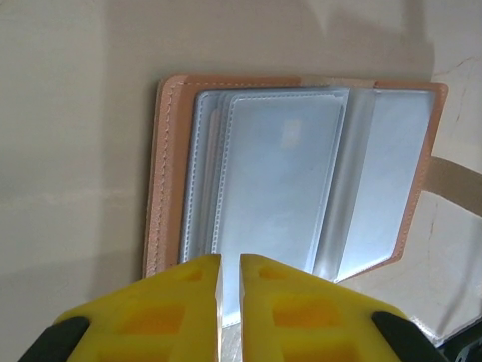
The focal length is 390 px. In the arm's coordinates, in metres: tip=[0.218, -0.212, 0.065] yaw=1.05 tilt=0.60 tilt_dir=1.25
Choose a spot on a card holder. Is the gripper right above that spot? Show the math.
Card holder: at (283, 178)
Spot straight below the gripper: (154, 197)
Error right in the picture: about 0.048 m
Error up in the picture: about -0.004 m
Picture right, in the arm's axes = (cos(yaw), sin(yaw)) = (cos(1.05), sin(1.05)) = (0.498, 0.867)
Picture up, in the arm's axes = (-sin(yaw), cos(yaw)) = (-0.867, 0.498)
Move = error right * picture right + error up * picture up = 0.048 * (0.498, 0.867) + (-0.004) * (-0.867, 0.498) = (0.027, 0.040) m
Goal = tip + move = (0.218, -0.212) + (0.027, 0.040) = (0.245, -0.172) m
Distance to move = sqrt(0.027^2 + 0.040^2) = 0.048 m
Lined up (within 0.02 m)? 0.048 >= 0.02, so no
